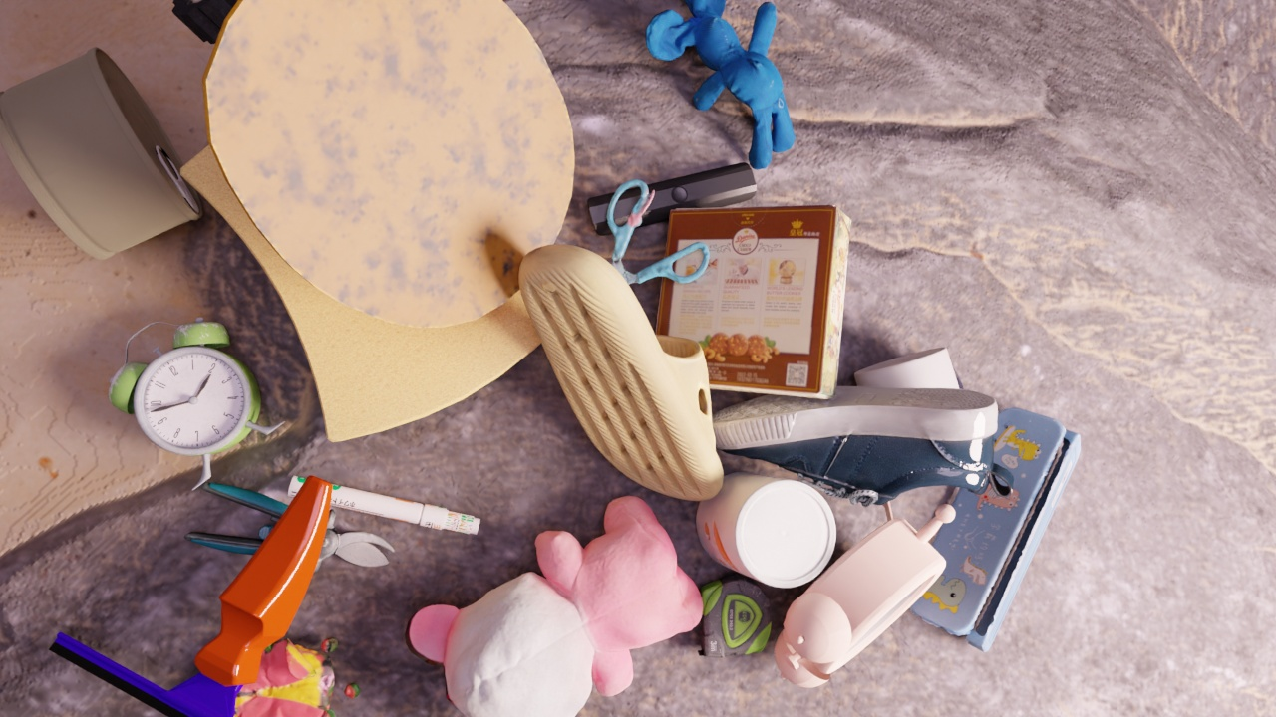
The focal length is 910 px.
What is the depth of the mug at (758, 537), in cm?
72.4
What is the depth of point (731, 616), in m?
0.734
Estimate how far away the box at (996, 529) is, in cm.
80.6
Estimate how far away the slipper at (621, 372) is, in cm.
68.1
